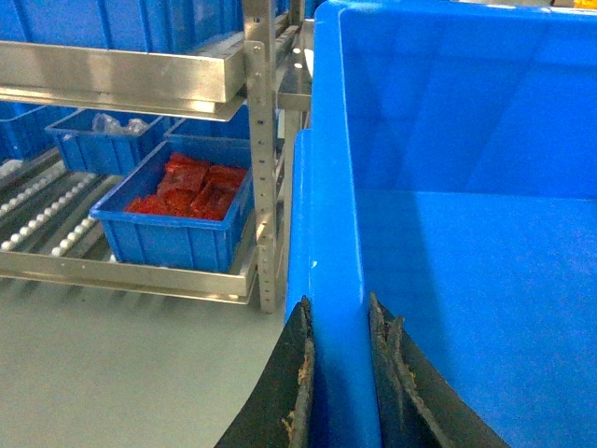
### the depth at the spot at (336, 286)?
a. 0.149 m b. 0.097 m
b

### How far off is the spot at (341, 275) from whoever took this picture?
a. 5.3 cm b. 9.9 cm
b

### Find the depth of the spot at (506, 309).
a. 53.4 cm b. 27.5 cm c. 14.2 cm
b

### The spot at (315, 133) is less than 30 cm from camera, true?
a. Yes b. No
a

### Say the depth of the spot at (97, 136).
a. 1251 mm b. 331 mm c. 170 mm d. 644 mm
a

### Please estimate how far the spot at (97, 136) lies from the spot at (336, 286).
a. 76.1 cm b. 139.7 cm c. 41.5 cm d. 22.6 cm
b

